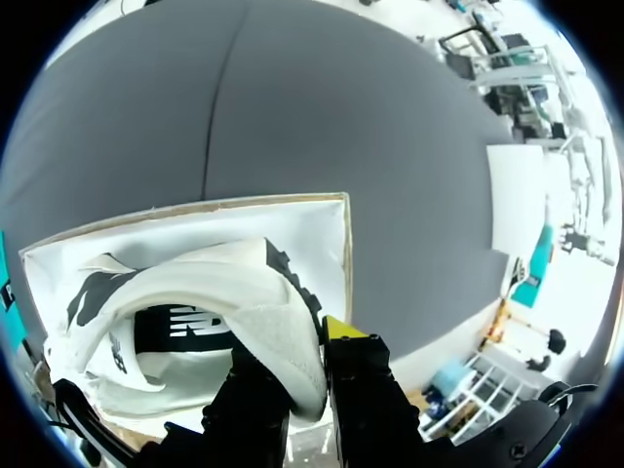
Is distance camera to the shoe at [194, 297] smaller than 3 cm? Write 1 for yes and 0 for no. 0
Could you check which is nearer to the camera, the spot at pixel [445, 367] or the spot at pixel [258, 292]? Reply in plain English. The spot at pixel [258, 292] is nearer the lens.
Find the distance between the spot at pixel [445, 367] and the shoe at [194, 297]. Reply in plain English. Estimated: 328.8 cm.
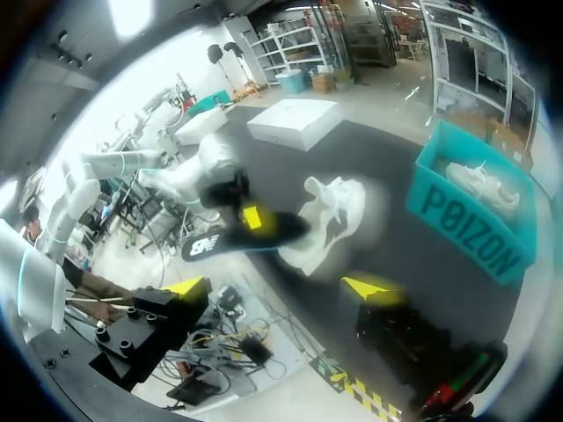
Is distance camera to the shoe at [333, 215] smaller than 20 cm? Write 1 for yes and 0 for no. 0
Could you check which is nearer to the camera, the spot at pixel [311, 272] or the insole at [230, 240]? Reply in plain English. The insole at [230, 240] is nearer the lens.
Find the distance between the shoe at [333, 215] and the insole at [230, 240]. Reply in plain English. Estimated: 22.2 cm.
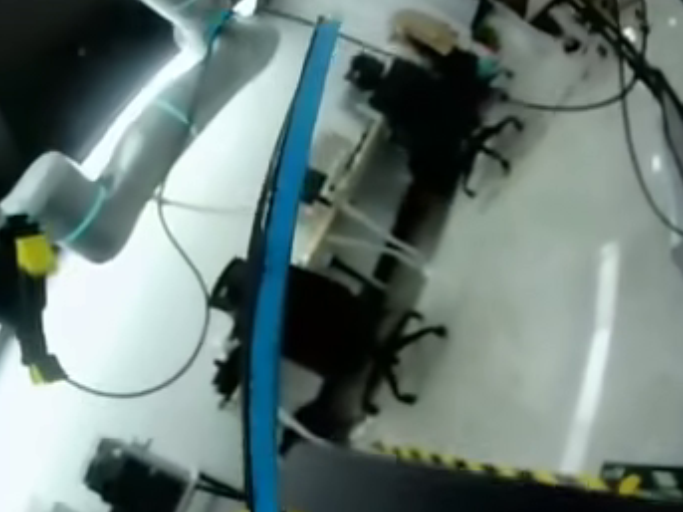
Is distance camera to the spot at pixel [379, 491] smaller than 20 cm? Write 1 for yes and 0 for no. 0
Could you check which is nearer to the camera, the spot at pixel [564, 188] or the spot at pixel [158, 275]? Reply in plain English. The spot at pixel [564, 188] is nearer the lens.
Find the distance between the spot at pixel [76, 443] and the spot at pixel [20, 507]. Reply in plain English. Estimated: 72.4 cm.
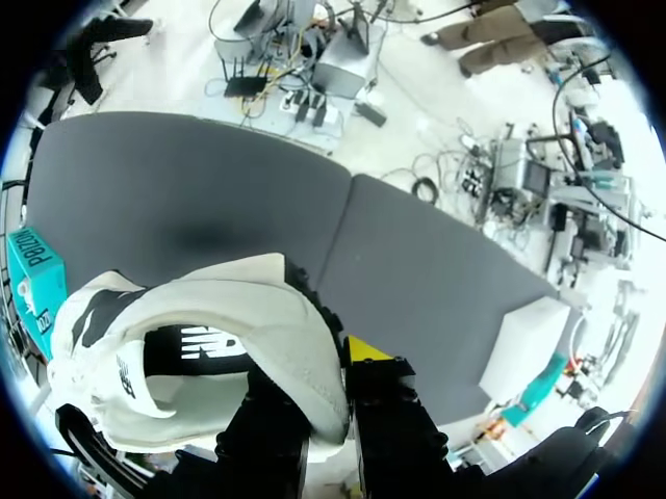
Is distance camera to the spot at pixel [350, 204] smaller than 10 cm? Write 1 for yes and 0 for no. 0
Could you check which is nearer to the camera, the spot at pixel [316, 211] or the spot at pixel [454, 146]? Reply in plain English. The spot at pixel [316, 211] is nearer the lens.
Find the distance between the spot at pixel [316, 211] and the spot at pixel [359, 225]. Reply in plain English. Estimated: 7.6 cm.
